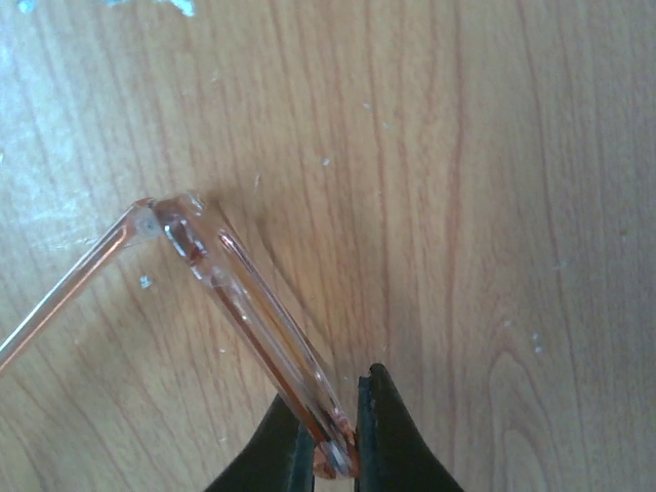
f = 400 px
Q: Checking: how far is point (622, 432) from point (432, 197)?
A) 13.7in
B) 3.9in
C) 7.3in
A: B)
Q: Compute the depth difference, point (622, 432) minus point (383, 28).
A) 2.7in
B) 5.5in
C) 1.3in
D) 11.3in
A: C)
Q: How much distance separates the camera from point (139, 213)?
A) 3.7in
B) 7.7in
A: A)
